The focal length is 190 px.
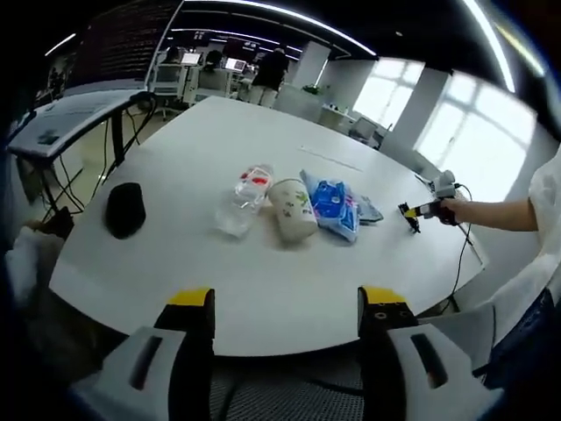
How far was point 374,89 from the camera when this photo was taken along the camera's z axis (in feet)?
10.996

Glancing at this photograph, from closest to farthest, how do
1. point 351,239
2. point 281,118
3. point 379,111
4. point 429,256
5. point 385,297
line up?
point 385,297 < point 351,239 < point 429,256 < point 281,118 < point 379,111

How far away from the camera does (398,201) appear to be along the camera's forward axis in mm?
630

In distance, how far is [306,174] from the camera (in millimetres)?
414

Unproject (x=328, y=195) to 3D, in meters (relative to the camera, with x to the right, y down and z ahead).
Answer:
(0.088, -0.029, 0.382)

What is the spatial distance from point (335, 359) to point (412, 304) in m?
0.212

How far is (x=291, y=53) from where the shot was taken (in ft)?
14.810

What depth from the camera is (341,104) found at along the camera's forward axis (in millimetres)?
4579

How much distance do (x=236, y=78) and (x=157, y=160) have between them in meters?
3.398

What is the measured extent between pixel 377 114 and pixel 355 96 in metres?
1.185

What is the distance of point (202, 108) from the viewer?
66.3cm

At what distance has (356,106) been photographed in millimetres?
3981

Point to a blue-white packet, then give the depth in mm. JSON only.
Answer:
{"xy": [336, 207], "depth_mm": 359}

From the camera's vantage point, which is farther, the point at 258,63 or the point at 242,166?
the point at 258,63

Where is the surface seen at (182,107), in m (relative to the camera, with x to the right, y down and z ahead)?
(-1.645, -1.608, 2.274)

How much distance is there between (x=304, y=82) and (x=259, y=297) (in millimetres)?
6244

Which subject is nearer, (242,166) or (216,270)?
(216,270)

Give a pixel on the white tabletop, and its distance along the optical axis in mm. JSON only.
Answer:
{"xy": [175, 167], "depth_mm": 317}

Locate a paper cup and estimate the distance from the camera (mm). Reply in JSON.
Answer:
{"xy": [293, 208], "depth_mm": 269}

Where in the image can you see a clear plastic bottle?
(244, 200)

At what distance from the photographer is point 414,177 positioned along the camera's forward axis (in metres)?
1.243
